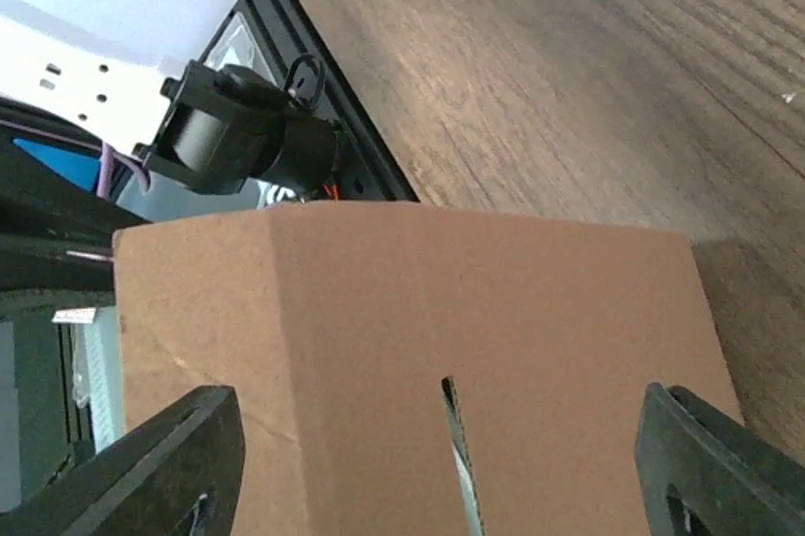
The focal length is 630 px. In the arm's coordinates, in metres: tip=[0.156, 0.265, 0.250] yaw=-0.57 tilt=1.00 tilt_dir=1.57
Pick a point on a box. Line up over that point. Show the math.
Box: pixel (340, 312)
Going straight down, the gripper lands at: (797, 421)
Gap right in the picture ~ -0.027 m
Gap up in the picture ~ 0.020 m
Picture right, in the arm's axes = (cos(yaw), sin(yaw)) = (cos(-0.57), sin(-0.57)) = (0.842, -0.540)
Picture up, in the arm's axes = (-sin(yaw), cos(yaw)) = (0.540, 0.842)
Move = gap right * picture right + gap up * picture up = -0.027 * (0.842, -0.540) + 0.020 * (0.540, 0.842) = (-0.012, 0.031) m
New position = tip + move = (0.156, 0.265) + (-0.012, 0.031) = (0.144, 0.296) m
Length of the move = sqrt((-0.012)**2 + 0.031**2) = 0.033 m
Lined up before moving (within 0.02 m)? 0.033 >= 0.02, so no
